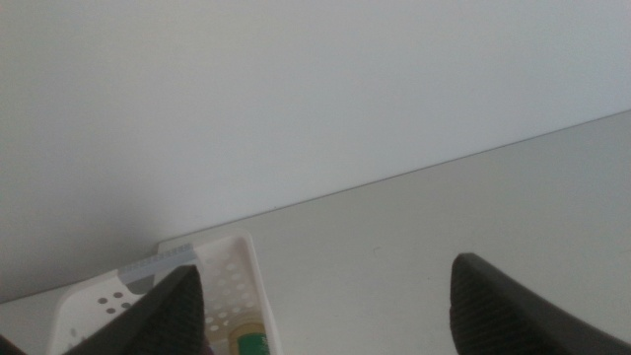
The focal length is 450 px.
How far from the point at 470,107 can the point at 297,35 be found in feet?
0.82

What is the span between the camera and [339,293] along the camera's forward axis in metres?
0.52

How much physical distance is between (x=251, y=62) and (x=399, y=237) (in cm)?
27.9

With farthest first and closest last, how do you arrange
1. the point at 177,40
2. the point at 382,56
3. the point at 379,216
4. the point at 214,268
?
the point at 379,216, the point at 382,56, the point at 177,40, the point at 214,268

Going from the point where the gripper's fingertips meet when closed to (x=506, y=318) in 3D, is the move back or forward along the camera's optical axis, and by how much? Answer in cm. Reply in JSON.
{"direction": "back", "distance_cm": 3.1}

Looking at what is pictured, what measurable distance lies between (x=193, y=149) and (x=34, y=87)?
0.579 ft

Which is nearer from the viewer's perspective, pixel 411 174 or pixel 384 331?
pixel 384 331

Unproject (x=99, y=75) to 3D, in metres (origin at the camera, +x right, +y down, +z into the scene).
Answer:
(-0.227, -0.107, 0.471)

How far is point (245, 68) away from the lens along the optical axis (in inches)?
19.37

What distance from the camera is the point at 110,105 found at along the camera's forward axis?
495 mm

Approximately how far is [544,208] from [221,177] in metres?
0.41

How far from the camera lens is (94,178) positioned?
556 millimetres

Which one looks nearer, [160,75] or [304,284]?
[160,75]

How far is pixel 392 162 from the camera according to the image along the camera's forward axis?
2.031 ft

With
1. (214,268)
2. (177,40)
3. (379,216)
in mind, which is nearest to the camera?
(214,268)

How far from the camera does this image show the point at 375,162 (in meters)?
0.61

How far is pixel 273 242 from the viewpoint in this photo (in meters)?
0.61

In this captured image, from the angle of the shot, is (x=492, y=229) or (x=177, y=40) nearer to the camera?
(x=177, y=40)

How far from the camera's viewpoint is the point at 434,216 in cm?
57.9

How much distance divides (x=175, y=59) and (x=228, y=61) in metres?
0.06

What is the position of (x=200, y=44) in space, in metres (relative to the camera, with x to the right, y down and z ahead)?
(-0.120, -0.139, 0.468)

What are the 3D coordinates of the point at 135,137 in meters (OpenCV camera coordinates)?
(-0.211, -0.047, 0.527)

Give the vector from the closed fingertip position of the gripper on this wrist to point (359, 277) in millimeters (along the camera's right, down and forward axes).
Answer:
(49, 89, 415)

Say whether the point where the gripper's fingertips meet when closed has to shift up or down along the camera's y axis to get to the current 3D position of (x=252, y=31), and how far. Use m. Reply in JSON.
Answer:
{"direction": "up", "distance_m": 0.184}

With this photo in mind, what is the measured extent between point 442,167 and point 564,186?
0.510ft

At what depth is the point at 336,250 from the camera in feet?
1.88

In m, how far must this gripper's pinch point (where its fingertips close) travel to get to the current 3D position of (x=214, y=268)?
0.33
